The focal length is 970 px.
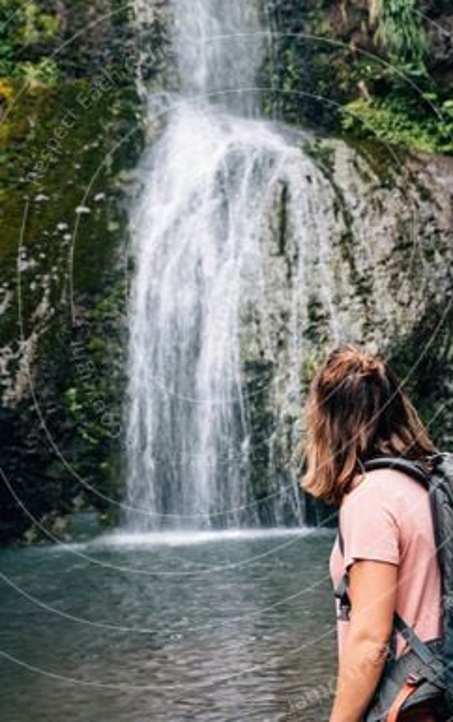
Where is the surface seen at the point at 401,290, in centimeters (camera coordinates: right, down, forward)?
(247, -100, 1362)

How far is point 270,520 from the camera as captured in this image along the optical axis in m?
12.9

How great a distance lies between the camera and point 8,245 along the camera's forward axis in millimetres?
13664

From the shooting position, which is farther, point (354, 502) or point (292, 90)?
point (292, 90)

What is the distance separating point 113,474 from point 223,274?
3.24 m

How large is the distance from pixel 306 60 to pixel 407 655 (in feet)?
54.5

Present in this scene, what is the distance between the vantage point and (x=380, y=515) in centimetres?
243

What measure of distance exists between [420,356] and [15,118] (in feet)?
23.1

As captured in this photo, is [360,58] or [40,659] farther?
[360,58]

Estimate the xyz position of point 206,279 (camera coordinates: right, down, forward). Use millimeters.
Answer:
(-281, -1185, 14000)

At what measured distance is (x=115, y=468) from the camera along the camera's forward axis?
44.0 ft

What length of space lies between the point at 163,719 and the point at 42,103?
37.4ft

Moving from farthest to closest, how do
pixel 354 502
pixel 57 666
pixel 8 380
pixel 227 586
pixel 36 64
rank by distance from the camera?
pixel 36 64 > pixel 8 380 > pixel 227 586 > pixel 57 666 > pixel 354 502

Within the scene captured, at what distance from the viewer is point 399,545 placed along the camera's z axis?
2.43 metres

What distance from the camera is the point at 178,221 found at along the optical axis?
14.4 meters

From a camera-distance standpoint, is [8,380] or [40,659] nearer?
[40,659]

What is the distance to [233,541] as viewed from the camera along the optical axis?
12.0 m

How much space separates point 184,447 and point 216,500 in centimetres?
84

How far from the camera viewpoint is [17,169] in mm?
14284

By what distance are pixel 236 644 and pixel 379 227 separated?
8.13 metres

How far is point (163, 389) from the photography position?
44.7 feet

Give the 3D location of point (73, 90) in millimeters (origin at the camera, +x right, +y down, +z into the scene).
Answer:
(-2455, -4365, 15535)

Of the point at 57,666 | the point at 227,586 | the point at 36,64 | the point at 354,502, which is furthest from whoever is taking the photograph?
the point at 36,64
